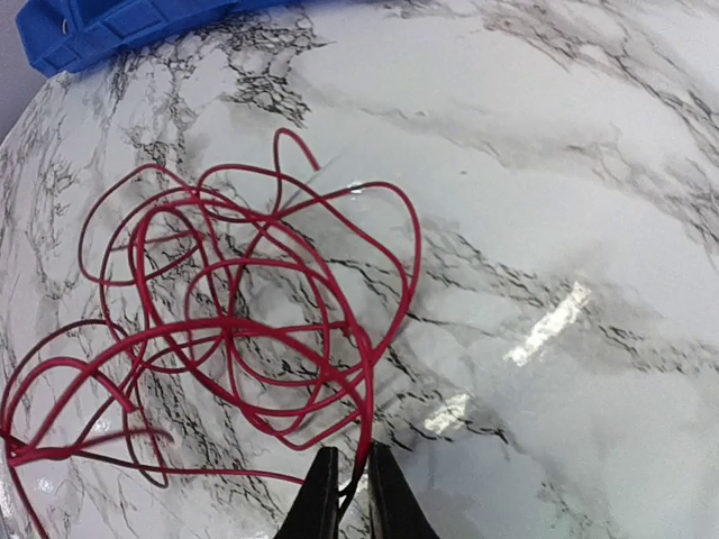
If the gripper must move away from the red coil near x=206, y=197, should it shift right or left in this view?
right
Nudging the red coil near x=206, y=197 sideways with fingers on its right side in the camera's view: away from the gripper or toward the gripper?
away from the gripper
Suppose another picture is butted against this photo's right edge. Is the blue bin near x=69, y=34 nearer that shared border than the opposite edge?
no
